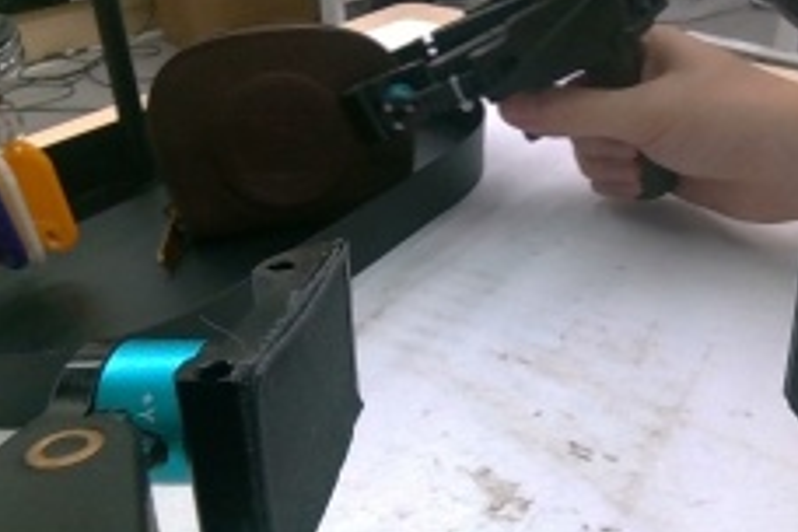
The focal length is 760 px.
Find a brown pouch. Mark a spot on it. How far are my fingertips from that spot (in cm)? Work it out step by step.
Where the fingertips would meet: pixel (577, 328), depth ≈ 11.2 cm
Brown pouch: pixel (267, 162), depth ≈ 31.8 cm
Forward = object depth - fingertip depth = 31.8 - 11.2 = 20.6 cm
Right of the fingertips ≈ -11.0 cm
Down from the fingertips ≈ -5.7 cm
Straight-line distance = √(forward² + right² + down²) = √(20.6² + (-11.0)² + (-5.7)²) = 24.0 cm
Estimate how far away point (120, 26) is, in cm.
33.6
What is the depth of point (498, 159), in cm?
41.7
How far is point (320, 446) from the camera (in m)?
0.091
